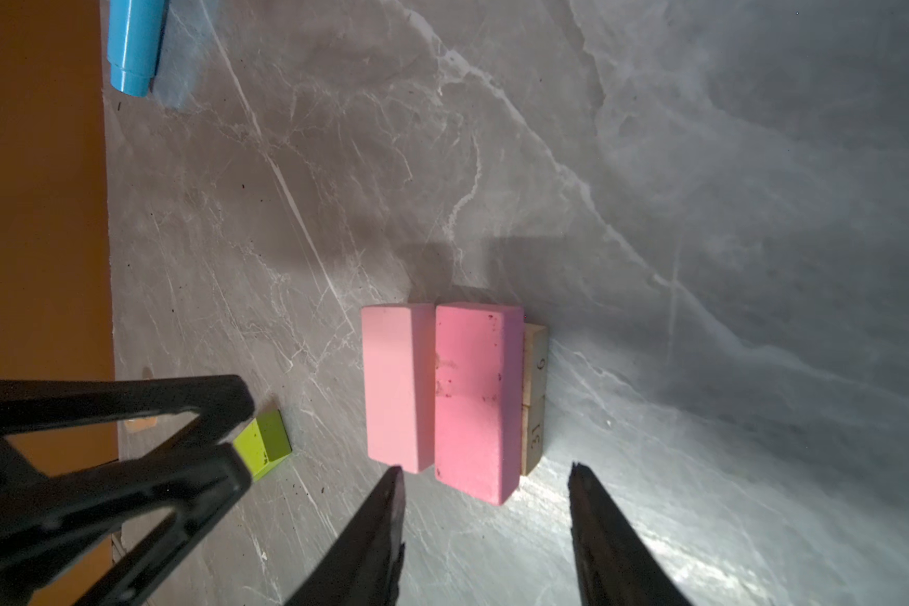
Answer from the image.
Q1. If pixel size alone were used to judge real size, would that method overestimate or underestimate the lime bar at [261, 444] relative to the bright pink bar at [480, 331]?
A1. Underestimate.

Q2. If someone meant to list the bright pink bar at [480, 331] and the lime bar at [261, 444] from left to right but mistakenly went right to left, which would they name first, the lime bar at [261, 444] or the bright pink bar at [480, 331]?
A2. The bright pink bar.

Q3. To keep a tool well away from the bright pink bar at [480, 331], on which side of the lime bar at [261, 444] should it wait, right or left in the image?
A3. Left.

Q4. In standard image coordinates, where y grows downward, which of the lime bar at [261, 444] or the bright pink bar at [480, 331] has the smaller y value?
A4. The bright pink bar.

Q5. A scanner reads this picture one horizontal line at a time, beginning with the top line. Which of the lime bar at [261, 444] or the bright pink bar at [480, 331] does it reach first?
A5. The bright pink bar.

